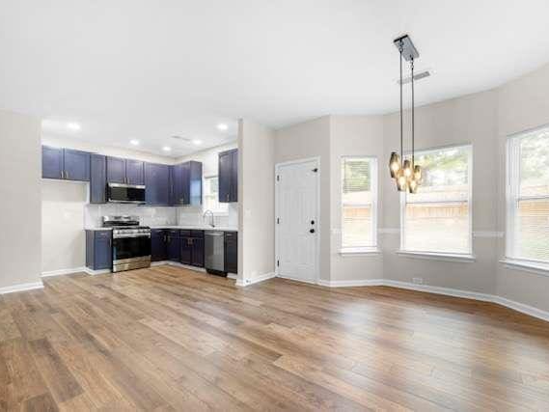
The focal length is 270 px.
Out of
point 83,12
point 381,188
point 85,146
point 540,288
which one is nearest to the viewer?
point 83,12

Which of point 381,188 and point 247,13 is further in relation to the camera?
point 381,188

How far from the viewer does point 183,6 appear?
214 cm

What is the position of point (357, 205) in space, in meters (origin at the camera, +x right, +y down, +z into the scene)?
(1.43, -0.02, 4.70)

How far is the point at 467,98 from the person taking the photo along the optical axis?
389cm

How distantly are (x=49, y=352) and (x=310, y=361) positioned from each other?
2.32 m

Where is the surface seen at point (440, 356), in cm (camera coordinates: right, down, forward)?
(143, 130, 235)

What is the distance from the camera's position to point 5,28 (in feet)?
7.81

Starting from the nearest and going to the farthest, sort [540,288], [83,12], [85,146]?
1. [83,12]
2. [540,288]
3. [85,146]

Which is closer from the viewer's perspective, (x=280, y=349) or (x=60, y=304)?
(x=280, y=349)

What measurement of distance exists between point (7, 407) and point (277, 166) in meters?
4.47

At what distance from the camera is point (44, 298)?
3.95m

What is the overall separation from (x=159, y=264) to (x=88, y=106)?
378cm

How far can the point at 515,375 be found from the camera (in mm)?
2072

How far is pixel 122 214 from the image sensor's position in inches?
253

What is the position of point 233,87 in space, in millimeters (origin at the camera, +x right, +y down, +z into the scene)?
(-523, -1535, 3521)

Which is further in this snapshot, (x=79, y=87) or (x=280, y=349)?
(x=79, y=87)

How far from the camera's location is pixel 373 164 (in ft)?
15.4

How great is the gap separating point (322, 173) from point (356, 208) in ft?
2.79

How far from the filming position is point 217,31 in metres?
2.43

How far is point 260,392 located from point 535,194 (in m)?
3.85

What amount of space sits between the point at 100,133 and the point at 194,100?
2.70m

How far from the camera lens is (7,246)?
419 cm
